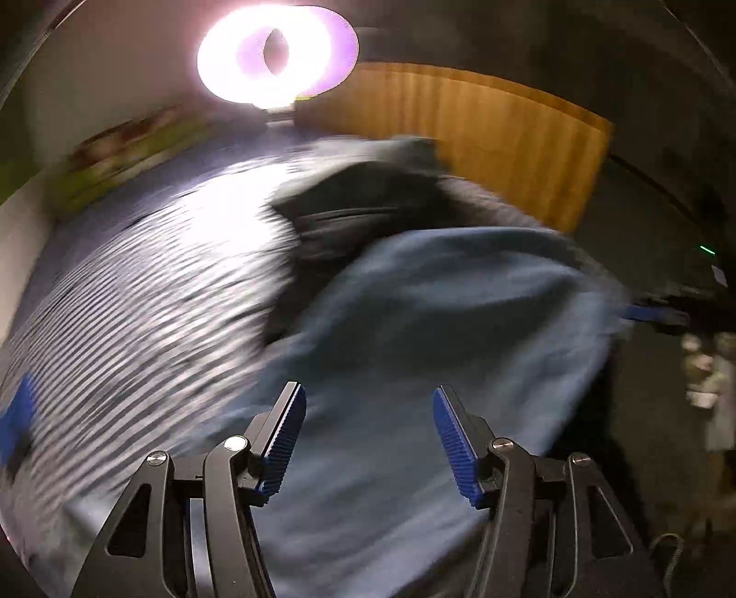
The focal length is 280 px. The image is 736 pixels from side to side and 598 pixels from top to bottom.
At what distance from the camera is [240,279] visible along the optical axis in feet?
1.187

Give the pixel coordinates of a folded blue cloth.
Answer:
(19,423)

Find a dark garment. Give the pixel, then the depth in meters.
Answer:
(359, 216), 0.339 meters

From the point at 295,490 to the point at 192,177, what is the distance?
2.747ft

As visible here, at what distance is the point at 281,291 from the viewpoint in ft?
1.127

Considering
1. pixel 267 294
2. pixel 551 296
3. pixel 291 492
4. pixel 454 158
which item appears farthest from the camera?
pixel 454 158

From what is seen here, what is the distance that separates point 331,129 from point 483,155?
2.190 feet

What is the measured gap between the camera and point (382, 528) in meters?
0.183

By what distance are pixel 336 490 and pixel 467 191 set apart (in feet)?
1.927

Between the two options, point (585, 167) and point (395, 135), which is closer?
point (585, 167)

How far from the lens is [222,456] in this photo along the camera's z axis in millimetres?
67

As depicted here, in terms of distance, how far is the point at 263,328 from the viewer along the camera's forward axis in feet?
1.018

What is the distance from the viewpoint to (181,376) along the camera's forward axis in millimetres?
268

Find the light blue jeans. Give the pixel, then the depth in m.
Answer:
(437,322), 0.261 m

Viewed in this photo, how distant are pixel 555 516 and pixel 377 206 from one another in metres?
0.367

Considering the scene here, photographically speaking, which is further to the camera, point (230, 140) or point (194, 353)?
point (230, 140)

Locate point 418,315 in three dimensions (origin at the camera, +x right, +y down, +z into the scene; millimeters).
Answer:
(46, 3, 263)

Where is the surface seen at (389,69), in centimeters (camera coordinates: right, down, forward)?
(5.7, -68.3, 57.9)

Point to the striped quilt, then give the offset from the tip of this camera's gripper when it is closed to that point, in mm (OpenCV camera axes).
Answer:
[138, 295], offset (-377, -63, 218)

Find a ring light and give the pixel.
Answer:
[276, 51]

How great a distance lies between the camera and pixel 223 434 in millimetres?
230

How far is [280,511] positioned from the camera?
19.0 cm
